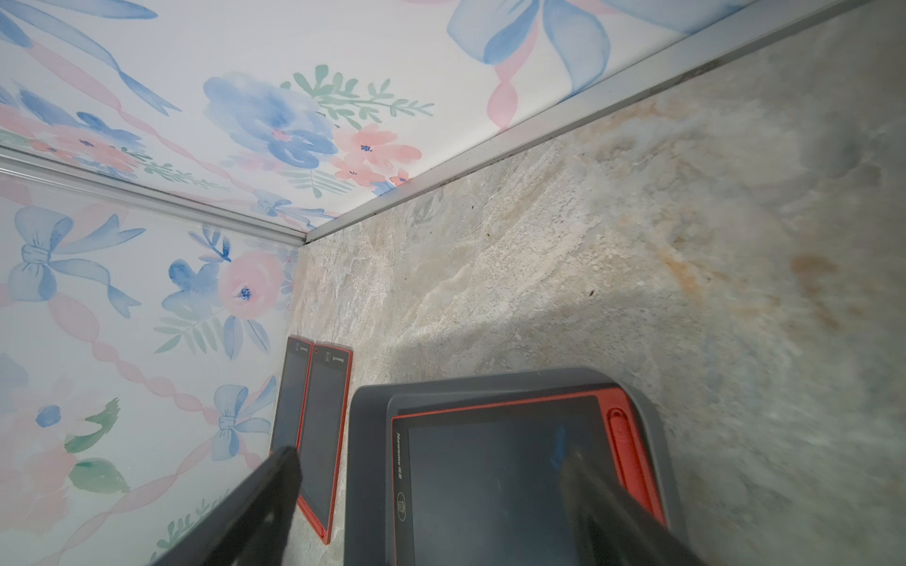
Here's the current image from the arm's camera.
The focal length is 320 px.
Along the gripper's pointing direction, how far is the fingertip plane from the tablet located at (319,443)? Give it in centimetres.
about 25.8 centimeters
Should the hand be moved left or right to match up with the tablet located at (319,443)?
left
